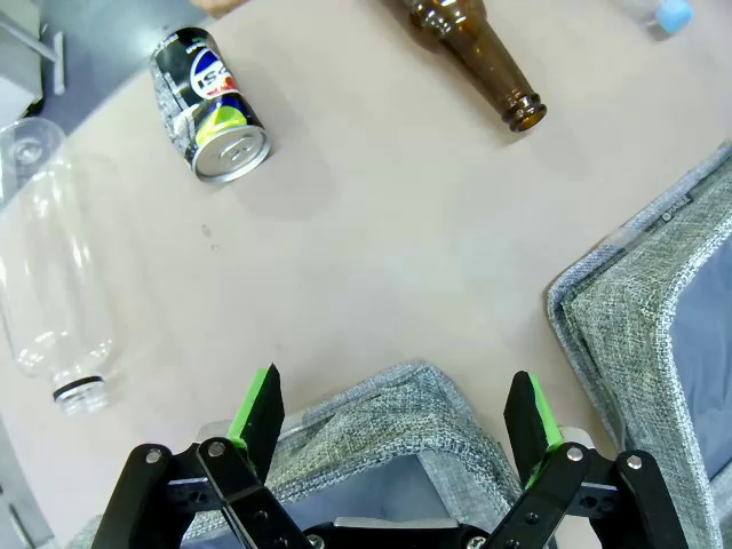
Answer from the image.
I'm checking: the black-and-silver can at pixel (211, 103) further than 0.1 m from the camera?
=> yes
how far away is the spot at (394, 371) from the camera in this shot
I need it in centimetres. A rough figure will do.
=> 24 cm
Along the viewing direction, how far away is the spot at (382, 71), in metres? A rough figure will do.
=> 0.26 m
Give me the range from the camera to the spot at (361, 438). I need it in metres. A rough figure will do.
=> 0.16 m
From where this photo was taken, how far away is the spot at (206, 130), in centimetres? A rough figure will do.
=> 22 cm
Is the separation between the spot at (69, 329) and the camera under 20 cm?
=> no
